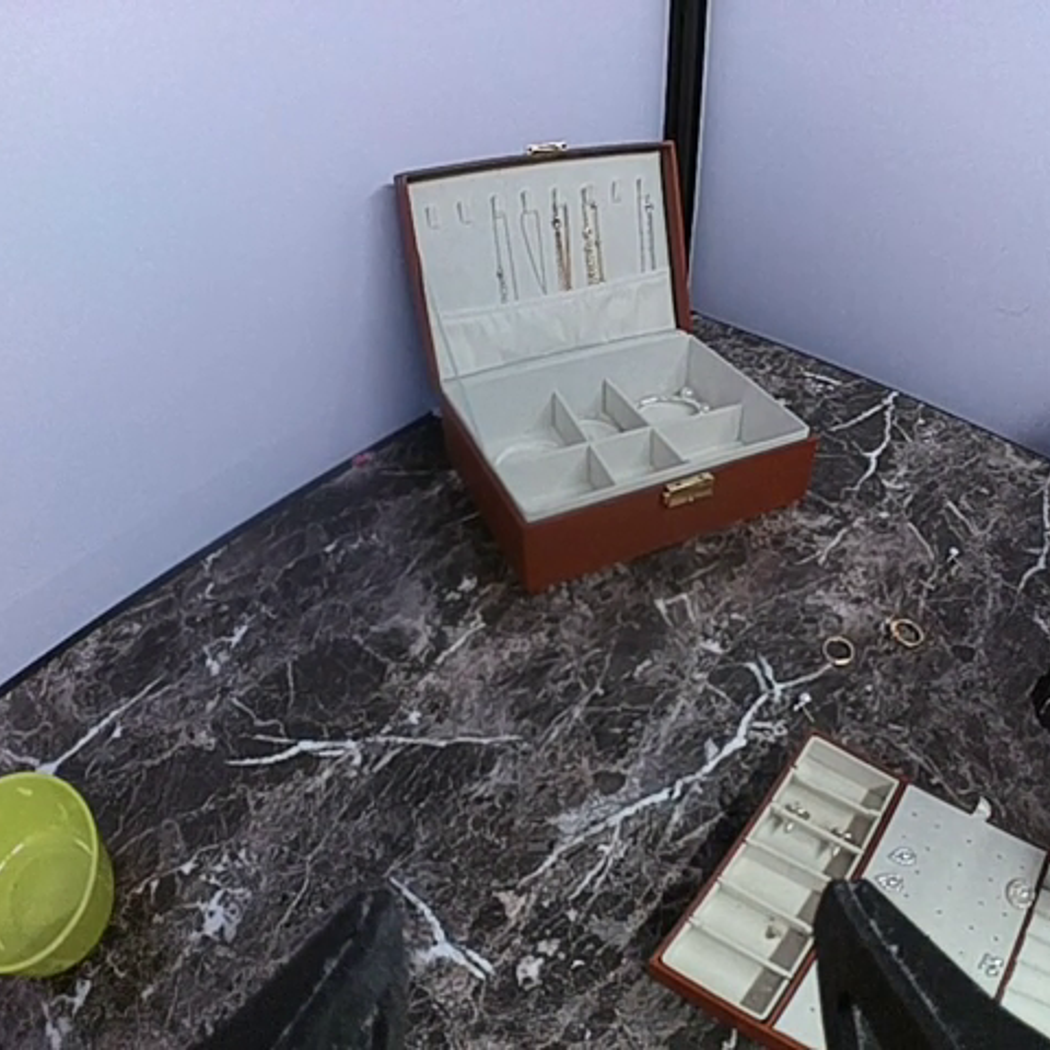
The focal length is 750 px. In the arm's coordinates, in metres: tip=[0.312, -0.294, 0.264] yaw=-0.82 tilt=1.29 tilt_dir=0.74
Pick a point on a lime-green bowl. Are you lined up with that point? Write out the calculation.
Lime-green bowl: at (18, 869)
Where the gripper would land, going straight down: below the image
Error right in the image ≈ -0.314 m
Error up in the image ≈ 0.071 m
Image right, in the arm's axes = (cos(yaw), sin(yaw)) = (cos(-0.82), sin(-0.82)) = (0.682, -0.731)
Image up, in the arm's axes = (-sin(yaw), cos(yaw)) = (0.731, 0.682)
Move = error right × image right + error up × image up = -0.314 × (0.682, -0.731) + 0.071 × (0.731, 0.682) = (-0.162, 0.278) m
Goal = tip + move = (0.312, -0.294) + (-0.162, 0.278) = (0.150, -0.016) m
Length of the move = √((-0.162)² + 0.278²) = 0.322 m
Lined up (within 0.02 m)? 0.322 ≥ 0.02, so no
